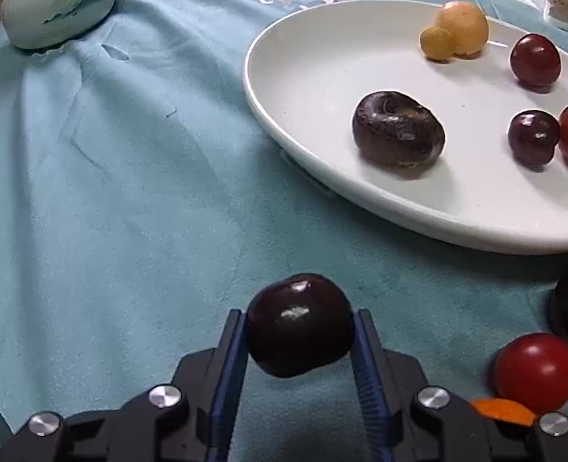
Operator: I want to know how far the desk at x=85, y=207 is from the camera. Measure in centimetres. Format: JSON
Robot: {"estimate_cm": 19.5}
Operator: So how far is the point at x=419, y=79 from the desk at x=85, y=207? Measure in centimetres. Format: JSON
Robot: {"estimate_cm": 22.3}
Operator: Depth of the white plate at x=318, y=87 from the viewer? Measure in centimetres. Format: JSON
Robot: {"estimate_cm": 23.9}
Operator: Would you say the point at x=527, y=347 is behind the point at x=173, y=314, depth-wise, from the camera's view? Format: JSON
Robot: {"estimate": false}
Operator: How much distance lies between the white plate at x=318, y=87 and the point at x=541, y=401, point to point? Measure in centimetres. Format: JSON
Robot: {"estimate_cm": 20.6}
Operator: How far from the camera would you say the point at x=63, y=407 is? Measure in centimetres. Format: JSON
Robot: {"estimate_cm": 12.9}
